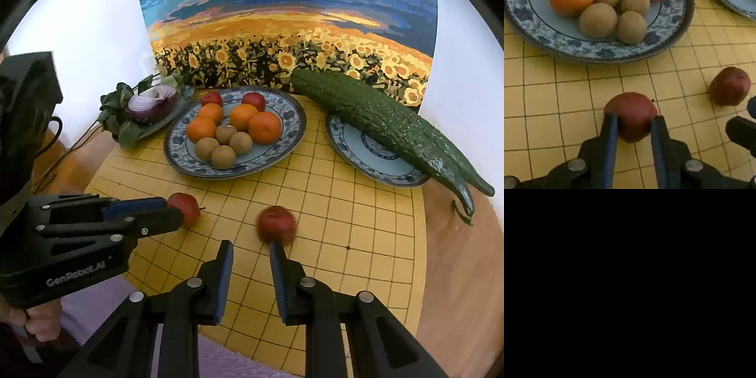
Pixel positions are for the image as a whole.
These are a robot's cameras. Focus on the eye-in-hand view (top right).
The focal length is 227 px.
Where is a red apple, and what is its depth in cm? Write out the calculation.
Pixel: (631, 109)
Opposite edges: (620, 94), (646, 136)
Apparent span = √((646 - 620)² + (136 - 94)²) = 49 px
Real span ≈ 2.8 cm
Depth = focal length × real span / apparent span = 227 × 2.8 / 49 = 13.0 cm
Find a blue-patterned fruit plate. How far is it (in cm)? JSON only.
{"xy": [671, 29], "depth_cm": 18.2}
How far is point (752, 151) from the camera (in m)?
0.111
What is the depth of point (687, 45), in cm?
19.8
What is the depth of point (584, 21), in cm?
15.6
